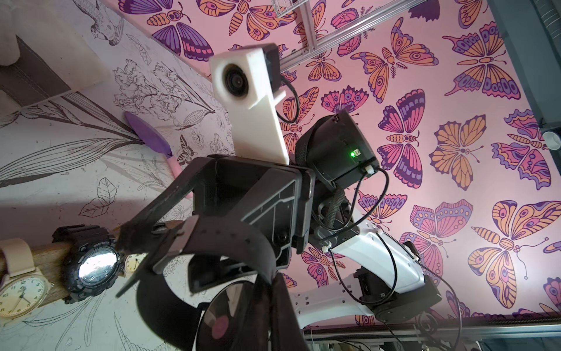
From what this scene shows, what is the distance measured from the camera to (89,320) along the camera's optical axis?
0.857ft

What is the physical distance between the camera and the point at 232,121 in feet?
0.523

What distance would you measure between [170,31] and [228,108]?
0.593m

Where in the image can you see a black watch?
(236,242)

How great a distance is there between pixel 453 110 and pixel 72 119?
3.234ft

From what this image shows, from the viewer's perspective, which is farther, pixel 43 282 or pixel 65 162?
pixel 65 162

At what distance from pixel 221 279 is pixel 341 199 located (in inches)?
7.18

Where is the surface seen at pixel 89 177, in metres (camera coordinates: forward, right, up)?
(0.306, -0.283, -0.007)

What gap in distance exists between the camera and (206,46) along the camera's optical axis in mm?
654

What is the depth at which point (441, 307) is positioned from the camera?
654 millimetres

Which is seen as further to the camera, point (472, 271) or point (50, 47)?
point (472, 271)

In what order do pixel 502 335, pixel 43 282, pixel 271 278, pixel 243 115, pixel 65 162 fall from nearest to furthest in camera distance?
pixel 271 278 → pixel 243 115 → pixel 43 282 → pixel 65 162 → pixel 502 335

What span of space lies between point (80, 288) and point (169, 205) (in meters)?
0.164

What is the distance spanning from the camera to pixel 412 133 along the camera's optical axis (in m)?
0.690

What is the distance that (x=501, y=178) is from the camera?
0.609m

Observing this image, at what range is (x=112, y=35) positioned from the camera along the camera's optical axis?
0.416 m

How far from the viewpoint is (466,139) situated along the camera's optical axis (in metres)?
0.639

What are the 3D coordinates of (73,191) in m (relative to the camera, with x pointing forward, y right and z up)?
(0.283, -0.285, -0.026)
